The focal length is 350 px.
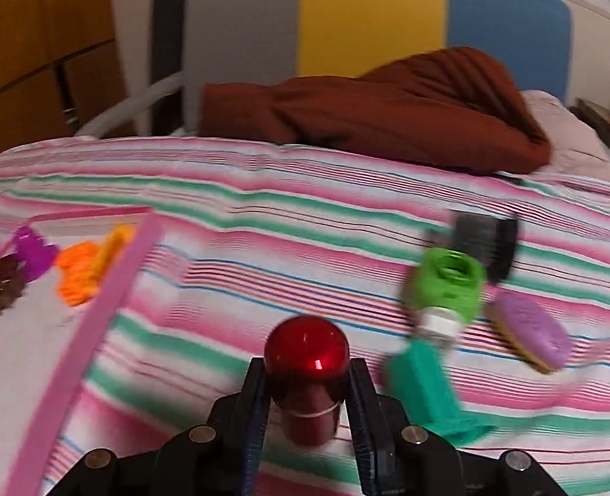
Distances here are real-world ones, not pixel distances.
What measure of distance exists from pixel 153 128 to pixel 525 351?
4.271ft

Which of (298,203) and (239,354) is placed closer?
(239,354)

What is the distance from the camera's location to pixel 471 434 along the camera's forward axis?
0.153m

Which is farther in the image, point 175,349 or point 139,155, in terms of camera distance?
point 139,155

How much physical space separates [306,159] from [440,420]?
0.328 meters

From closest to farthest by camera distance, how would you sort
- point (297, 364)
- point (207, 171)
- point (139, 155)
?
point (297, 364) < point (207, 171) < point (139, 155)

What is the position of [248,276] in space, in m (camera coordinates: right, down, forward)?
(-0.044, 0.021, 0.263)

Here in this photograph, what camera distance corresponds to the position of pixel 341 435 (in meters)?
0.171

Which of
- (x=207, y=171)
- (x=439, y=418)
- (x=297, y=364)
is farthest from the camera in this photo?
(x=207, y=171)

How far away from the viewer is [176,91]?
960 millimetres

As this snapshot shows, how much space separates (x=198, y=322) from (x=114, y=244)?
100 mm

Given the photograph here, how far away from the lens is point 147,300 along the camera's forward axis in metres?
0.251

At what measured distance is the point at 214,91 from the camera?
17.64 inches

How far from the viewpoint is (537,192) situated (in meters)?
0.370

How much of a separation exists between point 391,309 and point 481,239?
3.65 inches

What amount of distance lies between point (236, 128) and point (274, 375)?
436 millimetres

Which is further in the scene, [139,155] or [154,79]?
[154,79]

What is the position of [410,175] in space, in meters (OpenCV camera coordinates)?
(0.120, -0.084, 0.380)

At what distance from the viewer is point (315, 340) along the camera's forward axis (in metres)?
0.102

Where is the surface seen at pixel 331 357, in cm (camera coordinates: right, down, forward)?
(0.8, 3.2, 10.0)

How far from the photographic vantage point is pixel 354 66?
83.0 centimetres

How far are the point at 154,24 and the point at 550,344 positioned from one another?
134.9 cm

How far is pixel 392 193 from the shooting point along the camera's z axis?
35.5 cm
